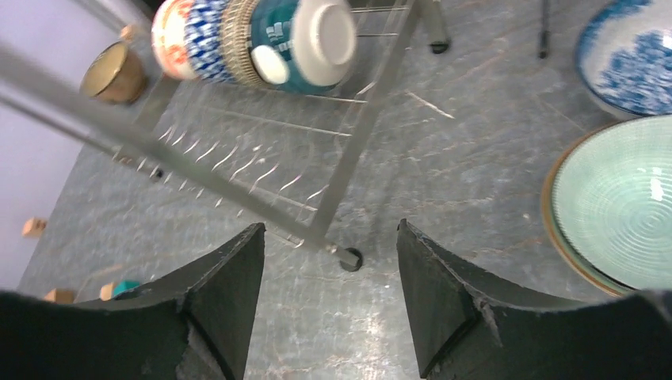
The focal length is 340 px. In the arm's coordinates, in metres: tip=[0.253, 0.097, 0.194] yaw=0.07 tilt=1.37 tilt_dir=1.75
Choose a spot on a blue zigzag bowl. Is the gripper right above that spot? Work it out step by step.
Blue zigzag bowl: pixel (624, 47)
Going straight down, the gripper lands at: (428, 293)
Error right in the image ≈ 0.187 m
Error up in the image ≈ 0.176 m
Image right, in the arm's axes = (cos(yaw), sin(yaw)) = (cos(0.07), sin(0.07)) = (0.998, 0.070)
Image up, in the arm's axes = (-sin(yaw), cos(yaw)) = (-0.070, 0.998)
Move = error right × image right + error up × image up = 0.187 × (0.998, 0.070) + 0.176 × (-0.070, 0.998) = (0.174, 0.189) m
Goal = tip + move = (0.253, 0.097) + (0.174, 0.189) = (0.427, 0.286) m
Distance to move = √(0.174² + 0.189²) = 0.257 m
Lined up (within 0.02 m)? 0.257 ≥ 0.02, so no
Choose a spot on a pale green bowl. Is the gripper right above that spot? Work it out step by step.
Pale green bowl: pixel (612, 186)
Going straight down, the gripper lands at: (428, 293)
Error right in the image ≈ 0.133 m
Error up in the image ≈ 0.043 m
Image right, in the arm's axes = (cos(yaw), sin(yaw)) = (cos(0.07), sin(0.07)) = (0.998, 0.070)
Image up, in the arm's axes = (-sin(yaw), cos(yaw)) = (-0.070, 0.998)
Move = error right × image right + error up × image up = 0.133 × (0.998, 0.070) + 0.043 × (-0.070, 0.998) = (0.130, 0.052) m
Goal = tip + move = (0.253, 0.097) + (0.130, 0.052) = (0.383, 0.149) m
Distance to move = √(0.130² + 0.052²) = 0.140 m
Lined up (within 0.02 m)? 0.140 ≥ 0.02, so no
